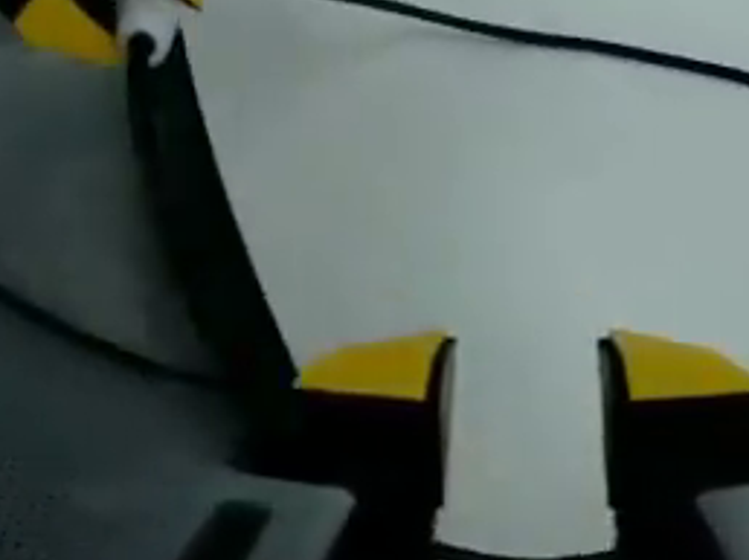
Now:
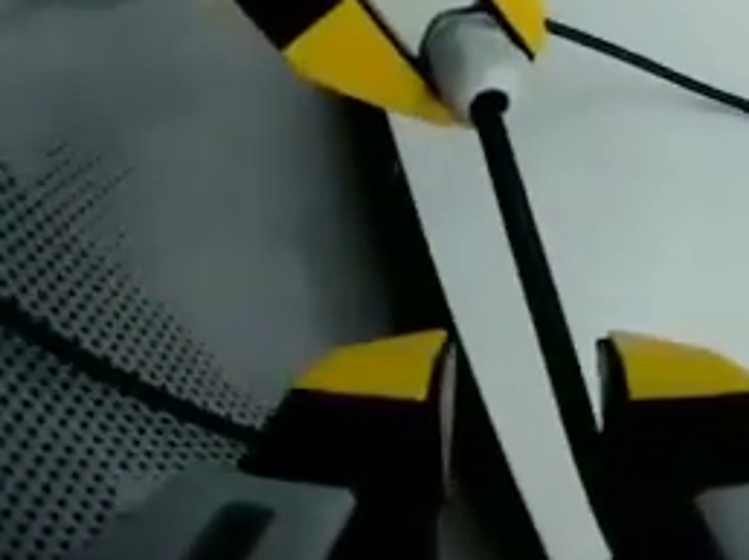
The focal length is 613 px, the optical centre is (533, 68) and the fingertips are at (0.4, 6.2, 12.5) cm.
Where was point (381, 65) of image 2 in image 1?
[79, 26]
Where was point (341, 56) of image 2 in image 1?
[51, 23]
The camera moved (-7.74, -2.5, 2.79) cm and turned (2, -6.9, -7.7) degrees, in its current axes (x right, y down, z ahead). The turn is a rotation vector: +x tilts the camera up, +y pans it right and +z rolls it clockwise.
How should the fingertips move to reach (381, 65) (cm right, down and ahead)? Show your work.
Same point in image 1: (79, 26)
Lens distortion: too large to triangulate
Depth: about 13.5 cm
Right of the camera = (x - centre x) * depth / focal length = (381 - 533) * 13.5 / 613 = -3.3 cm
Down from the camera = (y - centre y) * depth / focal length = (65 - 68) * 13.5 / 613 = -0.1 cm
From the fingertips = (right, down, depth) - fingertips = (-3.3, -0.1, 13.5) - (0.4, 6.2, 12.5) = (-3.7, -6.3, 1.0) cm
If I closed now, would that point be between the fingertips? no
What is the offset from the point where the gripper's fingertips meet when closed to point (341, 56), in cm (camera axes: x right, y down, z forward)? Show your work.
Same point in image 1: (51, 23)
Lens distortion: too large to triangulate
Depth: about 13.1 cm
Right of the camera: about -4.3 cm
Down from the camera: about -0.3 cm
From the fingertips = (right, down, depth) - fingertips = (-4.3, -0.3, 13.1) - (0.4, 6.2, 12.5) = (-4.7, -6.5, 0.6) cm
If I closed now, would that point be between the fingertips? no
